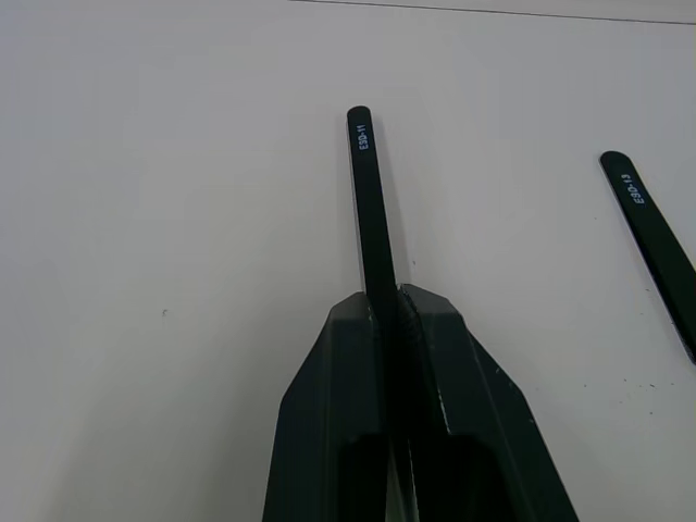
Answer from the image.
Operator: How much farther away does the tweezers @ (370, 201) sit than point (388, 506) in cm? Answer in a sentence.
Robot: Measured from the camera, the tweezers @ (370, 201) sit behind point (388, 506) by 4 centimetres.
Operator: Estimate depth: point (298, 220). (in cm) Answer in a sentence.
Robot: Point (298, 220) has a depth from the camera of 12 centimetres.
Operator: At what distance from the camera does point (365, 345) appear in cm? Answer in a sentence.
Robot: The distance between the camera and point (365, 345) comes out to 7 centimetres.
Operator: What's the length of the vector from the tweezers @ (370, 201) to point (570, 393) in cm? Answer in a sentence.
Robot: The vector from the tweezers @ (370, 201) to point (570, 393) has a length of 7 centimetres.
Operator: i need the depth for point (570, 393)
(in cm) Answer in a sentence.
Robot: The photo places point (570, 393) at a depth of 9 centimetres.
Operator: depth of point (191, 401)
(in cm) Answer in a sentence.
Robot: The z-distance from the camera to point (191, 401) is 9 centimetres.
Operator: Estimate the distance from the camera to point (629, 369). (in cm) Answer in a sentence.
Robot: In camera coordinates, point (629, 369) has a depth of 10 centimetres.
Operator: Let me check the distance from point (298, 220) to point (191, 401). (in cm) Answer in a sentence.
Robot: The distance from point (298, 220) to point (191, 401) is 5 centimetres.
